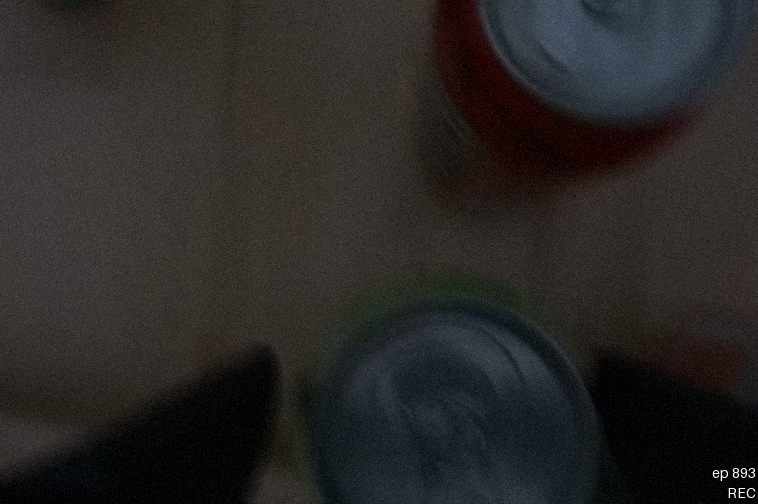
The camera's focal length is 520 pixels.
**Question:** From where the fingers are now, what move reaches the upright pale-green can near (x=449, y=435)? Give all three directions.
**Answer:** 0.0 inches to the right; 0.2 inches down; 0.4 inches back

